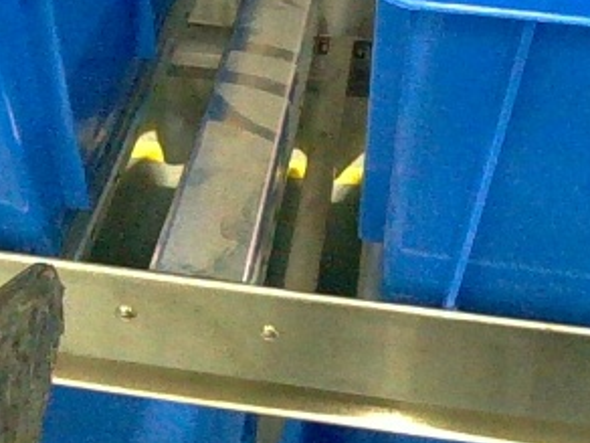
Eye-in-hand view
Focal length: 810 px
From the camera, how far is the metal crossbar at pixel <481, 348>? [cm] A rough figure will do. Reply in plain English.
Answer: From the viewpoint of this photo, the metal crossbar at pixel <481, 348> is 28 centimetres away.
Work out how far the spot at pixel <403, 336> is from the camera's viewpoint. [cm] A rough figure will do. Reply in plain English.
Answer: The distance from the camera to the spot at pixel <403, 336> is 28 centimetres.
Where along the depth axis is the spot at pixel <528, 278>, counting from the camera? [cm] A rough figure will do. Reply in plain English.
Answer: The range from the camera to the spot at pixel <528, 278> is 28 centimetres.
